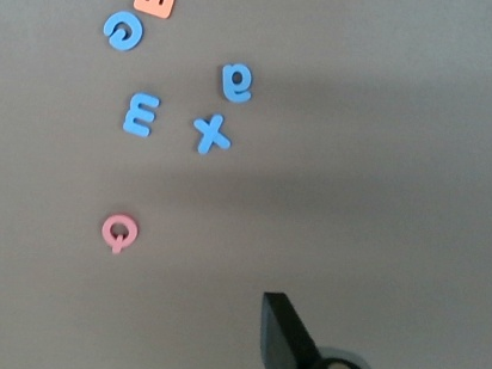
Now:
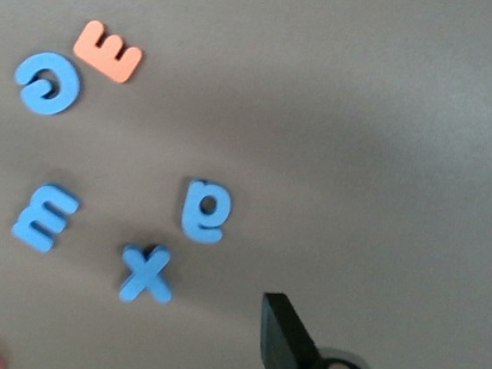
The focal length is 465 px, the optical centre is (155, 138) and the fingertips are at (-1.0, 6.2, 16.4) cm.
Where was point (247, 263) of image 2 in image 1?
[271, 109]
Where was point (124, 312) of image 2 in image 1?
[204, 162]
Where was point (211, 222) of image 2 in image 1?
[242, 88]
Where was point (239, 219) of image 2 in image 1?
[259, 82]
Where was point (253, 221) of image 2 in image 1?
[269, 82]
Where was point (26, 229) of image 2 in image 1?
[132, 124]
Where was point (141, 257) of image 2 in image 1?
[205, 123]
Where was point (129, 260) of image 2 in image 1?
[198, 127]
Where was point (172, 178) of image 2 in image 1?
[211, 68]
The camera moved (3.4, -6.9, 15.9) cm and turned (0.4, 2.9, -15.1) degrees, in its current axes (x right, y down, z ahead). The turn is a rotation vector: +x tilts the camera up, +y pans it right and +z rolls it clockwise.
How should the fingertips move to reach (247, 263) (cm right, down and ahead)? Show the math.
Same point in image 1: (271, 109)
Lens distortion: small
Corrected for the turn = (271, 109) rotated by (-0.4, -2.9, 15.1) degrees = (250, 140)
Shift in y = 140 - 263 = -123 px
Pixels from centre = 140 - 138 = 2 px
Depth = (focal length * move down - pixels from centre * move ahead) / shift = (465 * (-6.9) - 2 * 15.9) / (-123) = (-3208.5 - 31.8) / (-123) = -3240.3 / (-123) = 26.3 cm
Right of the camera = (x - centre x) * depth / focal length = (247 - 155) * 26.3 / 465 = 5.2 cm
Down from the camera = (y - centre y) * depth / focal length = (263 - 138) * 26.3 / 465 = 7.1 cm
Offset = (right, down, depth) - fingertips = (5.2, 7.1, 26.3) - (-1.0, 6.2, 16.4) = (6.2, 0.9, 9.9) cm
Between the fingers? no
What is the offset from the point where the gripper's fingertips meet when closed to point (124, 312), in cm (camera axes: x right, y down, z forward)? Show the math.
Same point in image 1: (204, 162)
Lens distortion: small
Corrected for the turn = (204, 162) rotated by (-0.4, -2.9, 15.1) degrees = (172, 174)
Shift in y = 174 - 312 = -138 px
Pixels from centre = 174 - 138 = 36 px
Depth = (focal length * move down - pixels from centre * move ahead) / shift = (465 * (-6.9) - 36 * 15.9) / (-138) = (-3208.5 - 572.4) / (-138) = -3780.9 / (-138) = 27.4 cm
Right of the camera = (x - centre x) * depth / focal length = (124 - 155) * 27.4 / 465 = -1.8 cm
Down from the camera = (y - centre y) * depth / focal length = (312 - 138) * 27.4 / 465 = 10.3 cm
Offset = (right, down, depth) - fingertips = (-1.8, 10.3, 27.4) - (-1.0, 6.2, 16.4) = (-0.8, 4.1, 11.0) cm
Between the fingers? no
